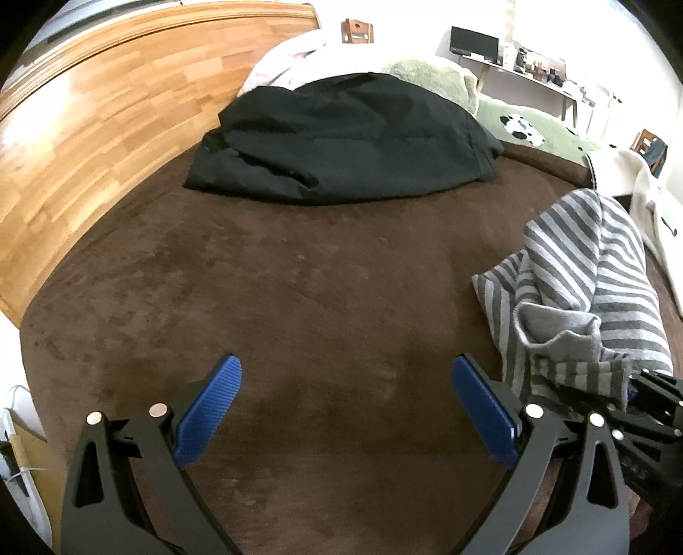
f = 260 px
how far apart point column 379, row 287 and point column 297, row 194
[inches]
7.4 in
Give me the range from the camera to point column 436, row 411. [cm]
19.1 cm
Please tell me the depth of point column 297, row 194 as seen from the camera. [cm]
36.2 cm
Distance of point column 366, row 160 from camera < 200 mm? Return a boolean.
false
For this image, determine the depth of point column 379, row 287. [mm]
276 mm
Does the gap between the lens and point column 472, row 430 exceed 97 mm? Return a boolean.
true
